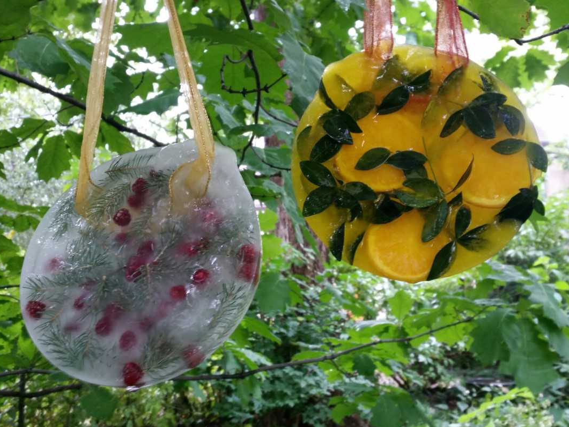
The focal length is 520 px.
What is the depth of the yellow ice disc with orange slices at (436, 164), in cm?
51.5
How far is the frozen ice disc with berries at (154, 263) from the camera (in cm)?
50.5
